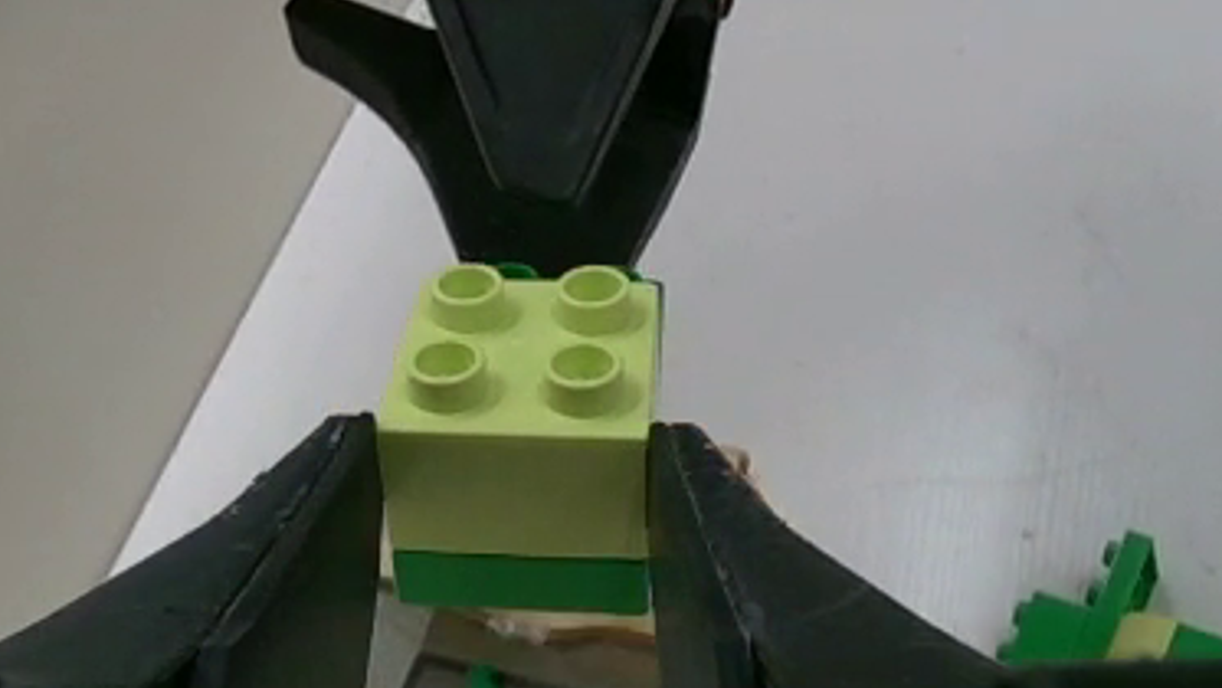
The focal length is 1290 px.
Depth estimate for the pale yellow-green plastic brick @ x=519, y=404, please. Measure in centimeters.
Its depth is about 14.5 cm.

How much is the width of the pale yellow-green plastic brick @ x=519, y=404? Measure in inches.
Close to 1.2 in.

